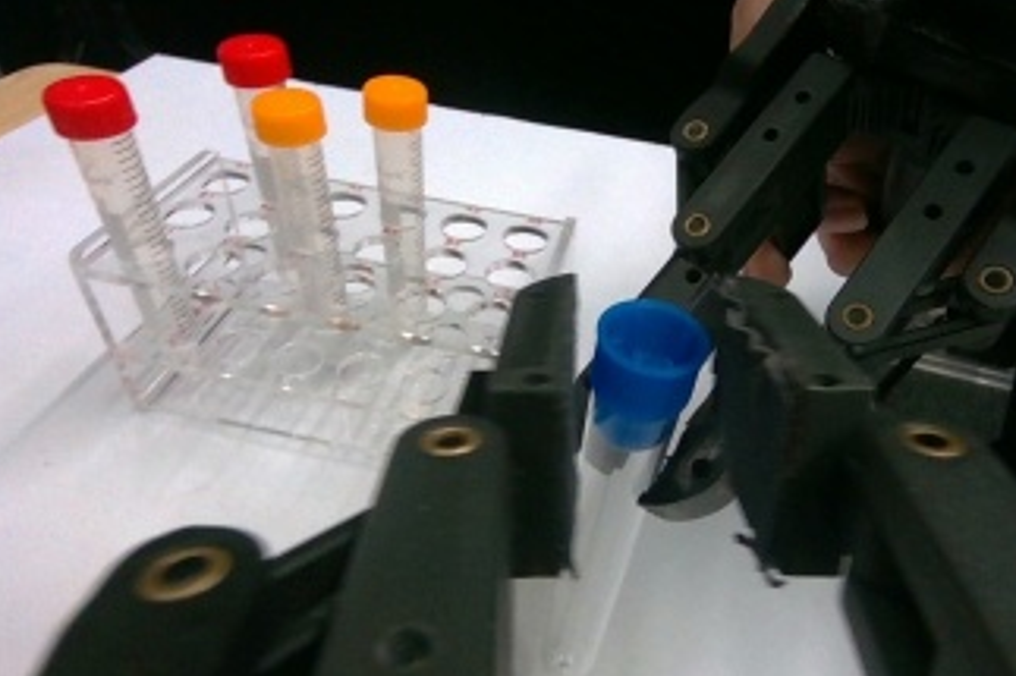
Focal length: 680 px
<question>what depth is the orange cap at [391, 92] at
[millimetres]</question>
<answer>223 millimetres</answer>
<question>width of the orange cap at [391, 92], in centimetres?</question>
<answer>1.9 centimetres</answer>
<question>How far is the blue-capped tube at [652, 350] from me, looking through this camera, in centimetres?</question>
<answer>10.2 centimetres</answer>
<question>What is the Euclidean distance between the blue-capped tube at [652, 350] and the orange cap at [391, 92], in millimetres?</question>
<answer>161 millimetres</answer>
